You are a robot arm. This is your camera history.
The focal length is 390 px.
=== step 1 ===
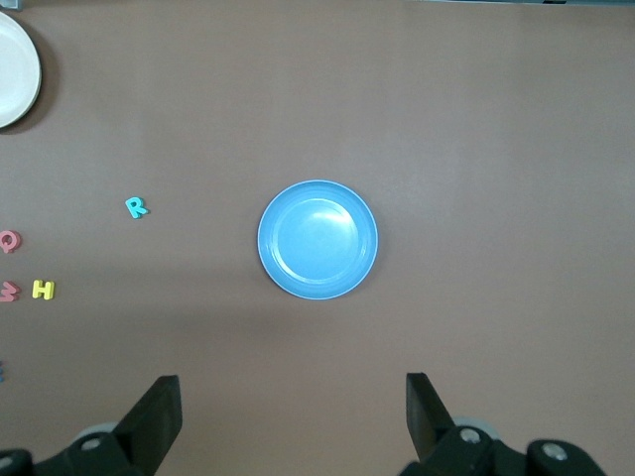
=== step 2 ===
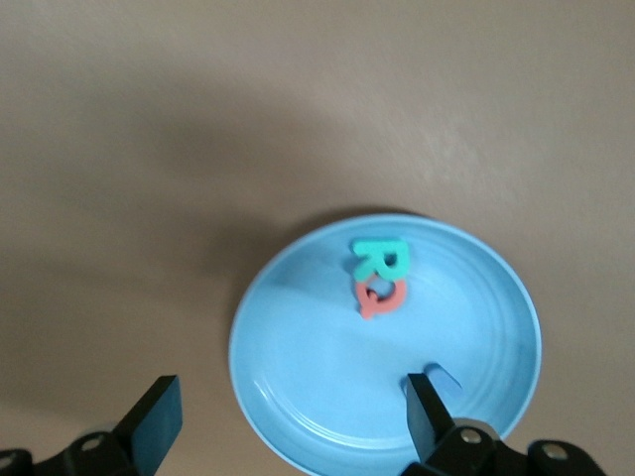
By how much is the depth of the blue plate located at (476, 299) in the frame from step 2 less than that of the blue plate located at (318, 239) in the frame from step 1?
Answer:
0.404 metres
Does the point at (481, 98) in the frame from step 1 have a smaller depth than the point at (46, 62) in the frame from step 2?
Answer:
no
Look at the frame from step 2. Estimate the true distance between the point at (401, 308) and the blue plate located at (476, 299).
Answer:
0.047 metres
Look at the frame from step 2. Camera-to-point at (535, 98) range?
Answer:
0.221 metres
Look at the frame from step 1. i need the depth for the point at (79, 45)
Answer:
0.643 metres
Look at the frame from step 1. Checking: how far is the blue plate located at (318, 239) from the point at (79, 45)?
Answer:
0.521 metres
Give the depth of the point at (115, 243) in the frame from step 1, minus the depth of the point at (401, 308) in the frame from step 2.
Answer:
0.409 metres
